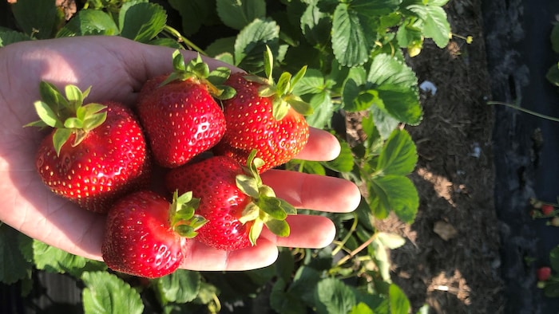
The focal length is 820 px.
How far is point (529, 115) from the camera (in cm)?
62.6
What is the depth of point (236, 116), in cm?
35.2
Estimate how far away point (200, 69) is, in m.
0.343
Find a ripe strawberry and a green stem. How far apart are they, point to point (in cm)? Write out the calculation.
Ripe strawberry: pixel (90, 149), depth ~ 33.1 cm
Green stem: pixel (346, 236), depth ~ 49.3 cm
Gap across the image ~ 12.7 cm
Depth gap = 49.3 - 33.1 = 16.2 cm
Total distance = sqrt(gap across the image**2 + depth gap**2) = sqrt(12.7**2 + 16.2**2) = 20.6 cm
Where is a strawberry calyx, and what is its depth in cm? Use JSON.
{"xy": [262, 202], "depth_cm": 33.8}
